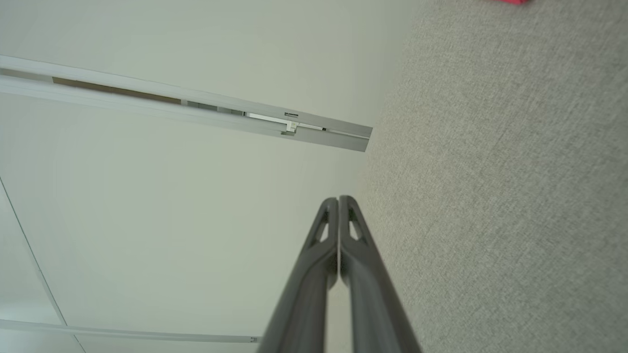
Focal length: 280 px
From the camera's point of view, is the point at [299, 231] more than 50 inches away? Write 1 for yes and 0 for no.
0
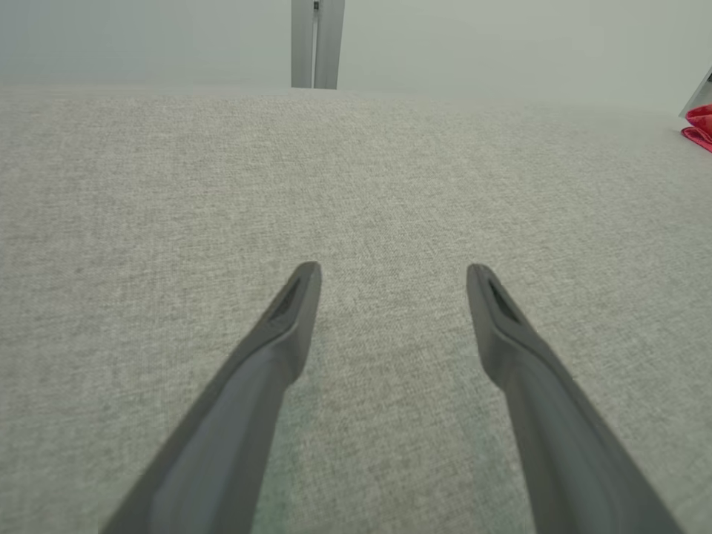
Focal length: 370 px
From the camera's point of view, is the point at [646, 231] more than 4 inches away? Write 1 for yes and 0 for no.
1
